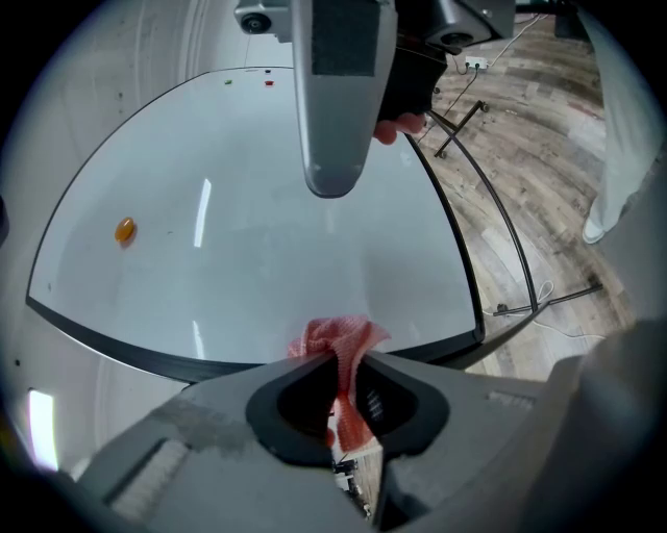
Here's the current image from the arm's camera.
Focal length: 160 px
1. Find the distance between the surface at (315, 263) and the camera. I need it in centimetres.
14
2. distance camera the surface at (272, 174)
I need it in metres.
0.16
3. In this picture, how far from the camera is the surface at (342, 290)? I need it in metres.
0.14
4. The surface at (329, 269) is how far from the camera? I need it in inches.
6
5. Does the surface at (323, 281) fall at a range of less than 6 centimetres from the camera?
nope
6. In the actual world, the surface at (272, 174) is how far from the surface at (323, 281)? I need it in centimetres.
14
